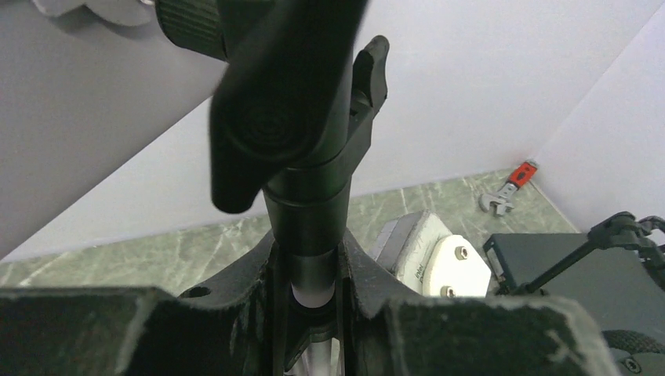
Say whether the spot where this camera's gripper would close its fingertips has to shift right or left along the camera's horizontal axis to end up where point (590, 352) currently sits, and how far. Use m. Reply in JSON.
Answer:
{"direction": "right", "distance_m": 0.029}

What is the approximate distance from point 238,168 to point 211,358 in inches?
1.26

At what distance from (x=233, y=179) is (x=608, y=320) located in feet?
2.264

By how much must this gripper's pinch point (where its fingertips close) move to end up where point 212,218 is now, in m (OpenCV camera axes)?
(-0.201, 0.031, 0.440)

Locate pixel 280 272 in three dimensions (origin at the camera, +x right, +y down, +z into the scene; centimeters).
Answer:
(-1.6, 2.6, 10.6)

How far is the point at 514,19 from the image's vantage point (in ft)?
1.586

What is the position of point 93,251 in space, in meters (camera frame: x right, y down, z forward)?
(-0.371, 0.096, 0.522)

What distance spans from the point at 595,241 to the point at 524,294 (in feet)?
0.392

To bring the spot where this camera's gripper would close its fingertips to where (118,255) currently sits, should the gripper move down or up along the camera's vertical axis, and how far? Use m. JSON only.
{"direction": "down", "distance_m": 0.085}

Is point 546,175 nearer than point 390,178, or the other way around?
point 390,178

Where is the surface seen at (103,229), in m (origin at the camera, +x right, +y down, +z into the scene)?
(-0.353, 0.062, 0.520)

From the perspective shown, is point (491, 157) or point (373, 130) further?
point (491, 157)

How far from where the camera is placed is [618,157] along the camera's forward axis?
66.5 cm

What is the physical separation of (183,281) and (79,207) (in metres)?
0.179

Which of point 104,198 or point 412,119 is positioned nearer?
point 104,198

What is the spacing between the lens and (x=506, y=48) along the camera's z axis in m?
0.522

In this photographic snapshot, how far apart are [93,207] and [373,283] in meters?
0.532

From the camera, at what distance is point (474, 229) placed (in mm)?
673

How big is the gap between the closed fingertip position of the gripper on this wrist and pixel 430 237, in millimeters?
49

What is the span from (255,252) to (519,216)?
0.744 meters

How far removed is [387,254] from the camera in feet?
0.415

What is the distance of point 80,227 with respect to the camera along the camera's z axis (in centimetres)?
50.0

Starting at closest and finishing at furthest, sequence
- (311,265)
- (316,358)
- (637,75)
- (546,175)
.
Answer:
(311,265), (316,358), (637,75), (546,175)

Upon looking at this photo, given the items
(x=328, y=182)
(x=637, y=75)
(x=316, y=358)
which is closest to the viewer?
(x=328, y=182)

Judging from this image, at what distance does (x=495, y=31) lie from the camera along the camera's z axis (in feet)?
1.603

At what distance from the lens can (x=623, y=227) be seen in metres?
0.300

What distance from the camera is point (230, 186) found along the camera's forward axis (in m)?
0.064
